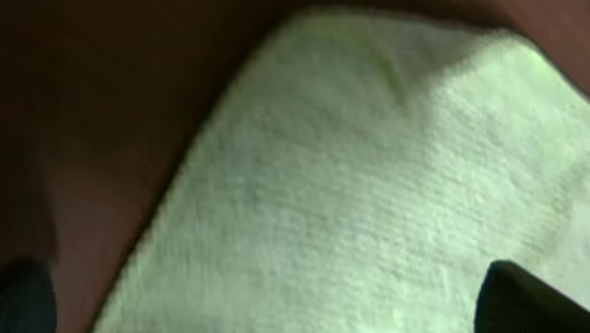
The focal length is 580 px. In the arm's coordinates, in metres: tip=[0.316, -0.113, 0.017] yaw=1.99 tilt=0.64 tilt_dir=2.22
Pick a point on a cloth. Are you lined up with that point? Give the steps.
Cloth: pixel (404, 156)
Spot straight below the gripper: (173, 218)
Error right in the picture ≈ 0.066 m
Error up in the picture ≈ -0.003 m
Picture right, in the arm's axes = (cos(yaw), sin(yaw)) = (cos(1.99), sin(1.99)) = (-0.407, 0.913)
Picture up, in the arm's axes = (-sin(yaw), cos(yaw)) = (-0.913, -0.407)
Move = error right * picture right + error up * picture up = 0.066 * (-0.407, 0.913) + (-0.003) * (-0.913, -0.407) = (-0.024, 0.061) m
Goal = tip + move = (0.316, -0.113) + (-0.024, 0.061) = (0.292, -0.052) m
Length of the move = sqrt((-0.024)^2 + 0.061^2) = 0.066 m
Lined up (within 0.02 m)? 0.066 >= 0.02, so no
